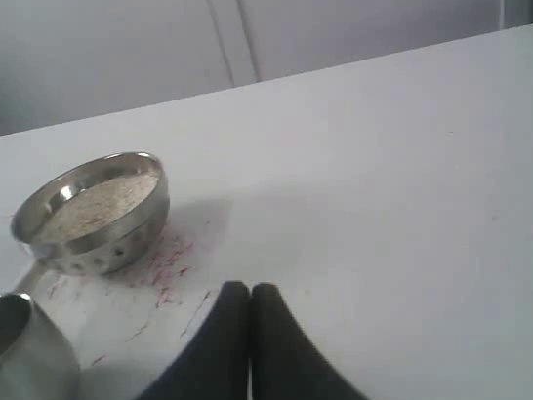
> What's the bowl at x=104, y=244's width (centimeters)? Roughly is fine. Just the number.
12
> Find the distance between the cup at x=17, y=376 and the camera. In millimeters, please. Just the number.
279
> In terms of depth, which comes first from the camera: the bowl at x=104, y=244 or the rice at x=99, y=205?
bowl
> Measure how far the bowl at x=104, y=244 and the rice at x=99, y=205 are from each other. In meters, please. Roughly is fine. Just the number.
0.07
